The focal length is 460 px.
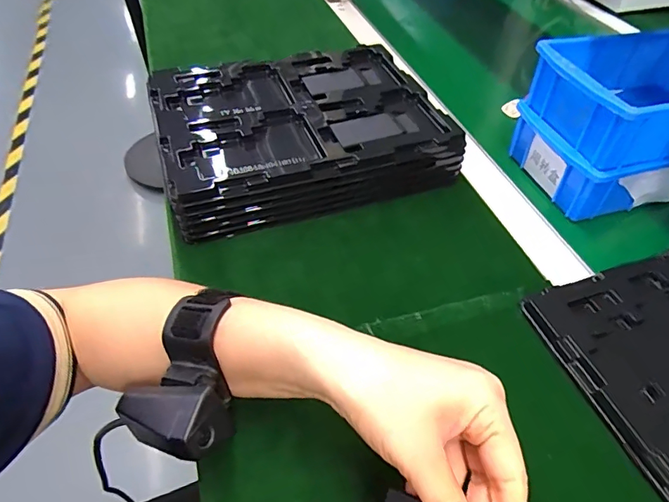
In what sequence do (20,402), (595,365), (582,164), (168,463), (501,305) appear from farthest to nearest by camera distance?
(168,463)
(582,164)
(501,305)
(595,365)
(20,402)

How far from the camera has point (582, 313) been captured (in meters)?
0.346

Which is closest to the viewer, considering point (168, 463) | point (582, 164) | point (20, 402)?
point (20, 402)

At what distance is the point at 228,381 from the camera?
0.270m

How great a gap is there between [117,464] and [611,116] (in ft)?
1.869

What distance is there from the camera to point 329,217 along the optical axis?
43.3cm

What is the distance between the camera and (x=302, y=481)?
28.0 centimetres

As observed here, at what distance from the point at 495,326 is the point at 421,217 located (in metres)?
0.135

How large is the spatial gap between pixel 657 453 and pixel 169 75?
0.523 metres

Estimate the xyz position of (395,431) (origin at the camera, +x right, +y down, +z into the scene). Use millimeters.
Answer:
(28, 82, 207)

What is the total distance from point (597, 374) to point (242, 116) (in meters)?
0.373

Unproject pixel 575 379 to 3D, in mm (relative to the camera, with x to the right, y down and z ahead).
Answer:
(172, 91, 315)

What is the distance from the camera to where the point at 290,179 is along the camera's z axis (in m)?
0.395

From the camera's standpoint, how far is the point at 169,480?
0.506m

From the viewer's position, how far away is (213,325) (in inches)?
10.35

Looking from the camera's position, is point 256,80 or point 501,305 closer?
point 501,305

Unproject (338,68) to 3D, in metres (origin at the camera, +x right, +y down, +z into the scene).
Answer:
(0.005, -0.203, 0.508)

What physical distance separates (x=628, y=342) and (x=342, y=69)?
39.0 cm

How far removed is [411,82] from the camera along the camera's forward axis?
494 mm

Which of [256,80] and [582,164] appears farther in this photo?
[256,80]

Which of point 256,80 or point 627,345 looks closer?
point 627,345

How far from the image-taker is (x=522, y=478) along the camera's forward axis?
20.7 centimetres

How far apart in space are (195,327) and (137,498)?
342 mm
